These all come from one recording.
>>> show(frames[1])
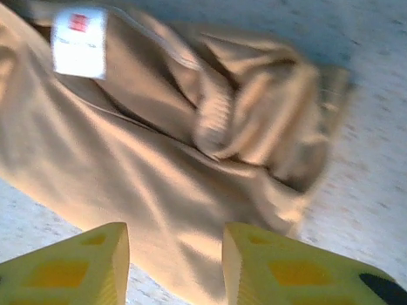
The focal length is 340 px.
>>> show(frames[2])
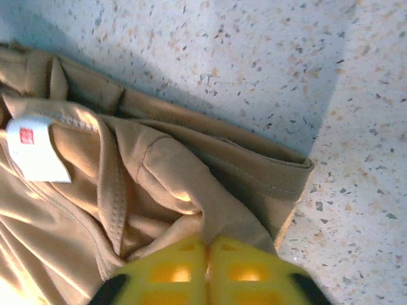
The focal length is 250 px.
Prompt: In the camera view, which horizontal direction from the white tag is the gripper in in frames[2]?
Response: Right

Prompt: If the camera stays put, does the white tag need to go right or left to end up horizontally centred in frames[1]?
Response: Right

